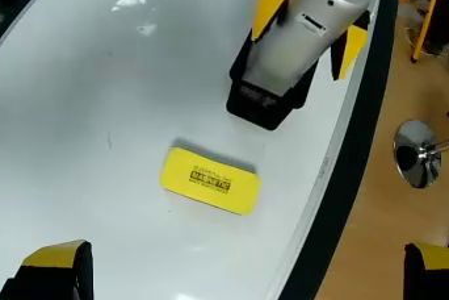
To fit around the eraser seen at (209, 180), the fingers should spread 5.0 cm.
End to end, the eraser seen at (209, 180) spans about 11.1 cm.
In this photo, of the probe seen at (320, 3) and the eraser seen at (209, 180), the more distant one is the eraser.
